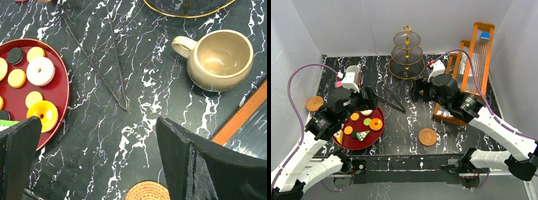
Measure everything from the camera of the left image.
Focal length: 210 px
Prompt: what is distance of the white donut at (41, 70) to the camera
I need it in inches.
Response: ~18.6 inches

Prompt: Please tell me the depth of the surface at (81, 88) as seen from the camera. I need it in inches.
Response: ~18.5 inches

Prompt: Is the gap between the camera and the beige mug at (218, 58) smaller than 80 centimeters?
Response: yes

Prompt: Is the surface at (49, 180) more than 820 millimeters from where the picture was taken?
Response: no

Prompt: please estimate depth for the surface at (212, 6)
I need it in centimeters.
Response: ~46.8 centimeters

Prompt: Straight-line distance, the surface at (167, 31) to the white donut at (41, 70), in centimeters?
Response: ~30.7 centimeters

